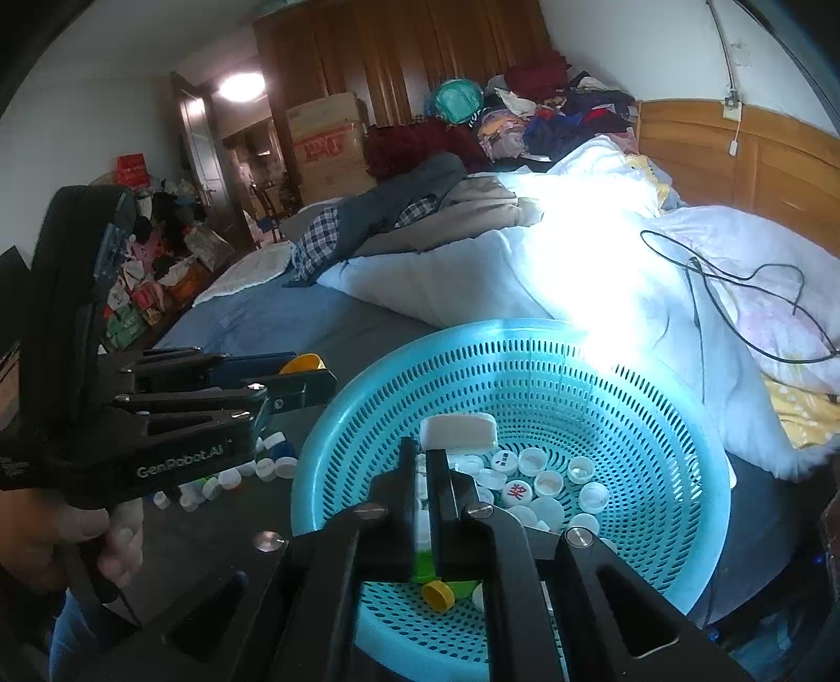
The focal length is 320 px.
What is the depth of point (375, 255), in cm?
81.8
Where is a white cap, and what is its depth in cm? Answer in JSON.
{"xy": [458, 432], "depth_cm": 13.0}
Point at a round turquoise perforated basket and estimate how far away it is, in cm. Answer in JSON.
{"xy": [657, 399], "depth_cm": 24.4}
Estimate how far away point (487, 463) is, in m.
0.329
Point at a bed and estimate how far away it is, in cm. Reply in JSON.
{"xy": [294, 320], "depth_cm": 70.9}
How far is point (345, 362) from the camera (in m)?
0.543
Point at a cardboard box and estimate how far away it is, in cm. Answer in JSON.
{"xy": [328, 147], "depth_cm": 143.7}
